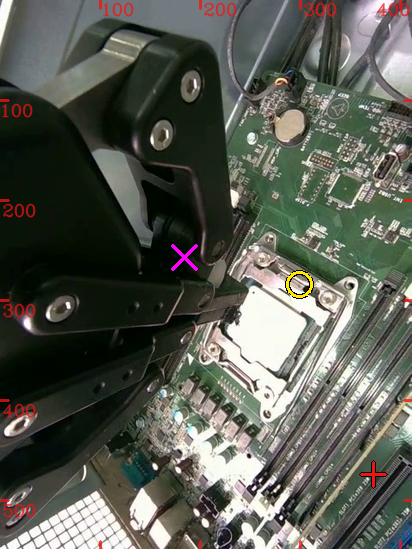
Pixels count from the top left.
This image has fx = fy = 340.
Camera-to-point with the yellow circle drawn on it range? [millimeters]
199 millimetres.

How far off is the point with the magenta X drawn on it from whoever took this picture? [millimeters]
111 millimetres.

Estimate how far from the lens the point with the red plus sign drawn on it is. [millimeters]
178 millimetres.

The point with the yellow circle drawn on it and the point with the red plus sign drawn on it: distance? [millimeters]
108 millimetres.

